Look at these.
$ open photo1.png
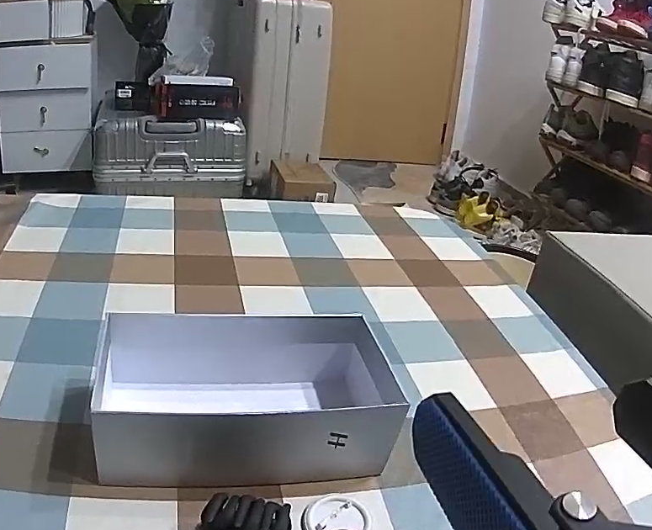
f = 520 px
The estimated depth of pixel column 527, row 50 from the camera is 2.10 m.
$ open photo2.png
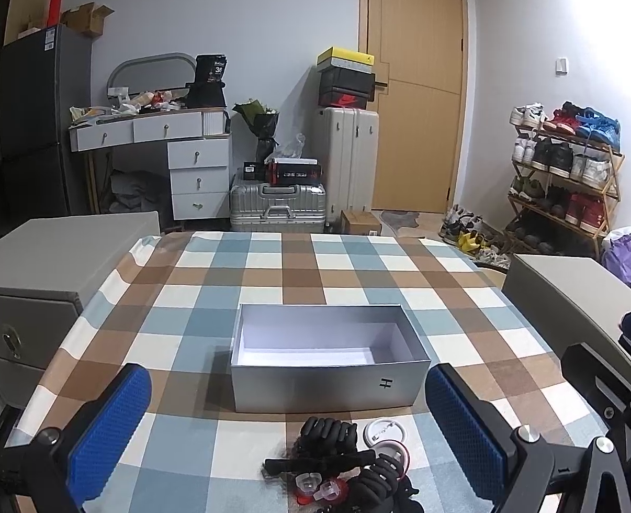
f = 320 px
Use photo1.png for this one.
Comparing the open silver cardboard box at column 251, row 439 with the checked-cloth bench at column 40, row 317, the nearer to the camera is the open silver cardboard box.
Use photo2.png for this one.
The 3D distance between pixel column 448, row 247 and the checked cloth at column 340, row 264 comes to 0.29 m.
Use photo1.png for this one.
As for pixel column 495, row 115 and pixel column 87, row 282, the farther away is pixel column 495, row 115.
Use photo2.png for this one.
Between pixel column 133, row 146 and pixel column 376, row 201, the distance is 1.82 m.
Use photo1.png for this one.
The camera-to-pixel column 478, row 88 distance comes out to 2.49 m.
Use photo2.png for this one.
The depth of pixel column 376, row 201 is 2.45 m.
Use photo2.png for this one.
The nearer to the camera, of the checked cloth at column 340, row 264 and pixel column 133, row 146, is the checked cloth at column 340, row 264.
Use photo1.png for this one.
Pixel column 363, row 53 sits 2.30 m from the camera.
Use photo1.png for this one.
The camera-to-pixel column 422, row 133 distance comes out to 2.60 m.
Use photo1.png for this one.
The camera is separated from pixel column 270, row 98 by 1.72 m.
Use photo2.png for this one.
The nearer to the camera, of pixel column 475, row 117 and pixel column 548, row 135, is pixel column 548, row 135.
